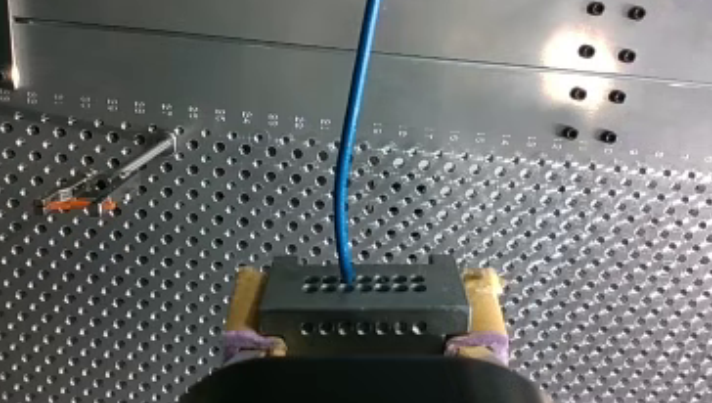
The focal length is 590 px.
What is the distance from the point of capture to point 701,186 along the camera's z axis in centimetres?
47.1

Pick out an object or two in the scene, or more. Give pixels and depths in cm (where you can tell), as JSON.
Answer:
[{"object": "dark connector block", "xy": [360, 302]}, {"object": "blue cable", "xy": [351, 130]}, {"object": "orange clip", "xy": [89, 198], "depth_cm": 32.0}]

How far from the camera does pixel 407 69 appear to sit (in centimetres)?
44.1

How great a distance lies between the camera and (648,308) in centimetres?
50.4

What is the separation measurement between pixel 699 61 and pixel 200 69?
37.2cm

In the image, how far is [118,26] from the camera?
0.434m

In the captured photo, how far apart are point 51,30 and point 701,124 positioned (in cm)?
49.2

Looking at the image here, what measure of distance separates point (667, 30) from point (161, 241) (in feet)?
1.383

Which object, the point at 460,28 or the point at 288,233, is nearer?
the point at 460,28

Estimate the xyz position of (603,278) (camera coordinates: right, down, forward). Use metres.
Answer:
(0.208, 0.065, 0.496)

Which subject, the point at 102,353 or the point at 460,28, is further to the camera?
the point at 102,353

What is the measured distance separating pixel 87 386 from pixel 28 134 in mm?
228

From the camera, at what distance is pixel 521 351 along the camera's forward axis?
0.518 meters

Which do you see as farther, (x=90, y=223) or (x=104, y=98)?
(x=90, y=223)

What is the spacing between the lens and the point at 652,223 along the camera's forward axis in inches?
18.95

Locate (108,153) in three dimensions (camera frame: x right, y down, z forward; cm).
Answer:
(-19.2, -3.7, 46.0)

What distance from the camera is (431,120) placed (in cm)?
45.4

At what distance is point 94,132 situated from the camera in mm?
455
